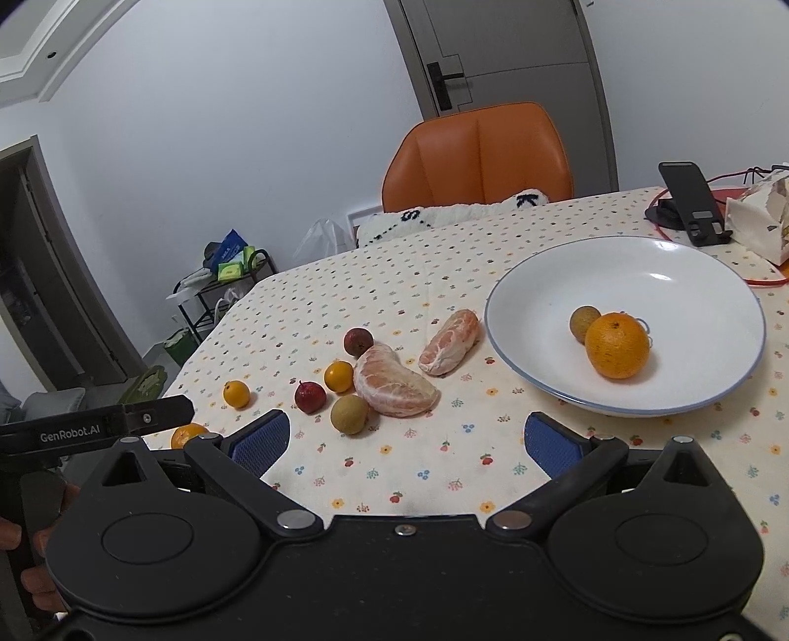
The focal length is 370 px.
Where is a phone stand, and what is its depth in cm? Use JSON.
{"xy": [690, 202], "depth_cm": 31.8}
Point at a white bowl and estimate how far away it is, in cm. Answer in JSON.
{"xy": [543, 306], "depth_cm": 28.8}
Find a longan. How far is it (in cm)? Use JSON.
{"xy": [584, 322], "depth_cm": 23.7}
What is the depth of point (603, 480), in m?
0.069
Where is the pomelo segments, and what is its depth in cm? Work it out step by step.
Pixel: (394, 382)
Edge pixels: (373, 408), (408, 368)
Apparent span = sqrt((408 - 373)^2 + (408 - 368)^2) = 53 px
Physical span ≈ 4.0 cm
Distance from the camera = focal length * physical span / apparent span = 370 * 4.0 / 53 = 27.9 cm
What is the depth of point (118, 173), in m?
1.677
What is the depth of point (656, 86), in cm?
88.7
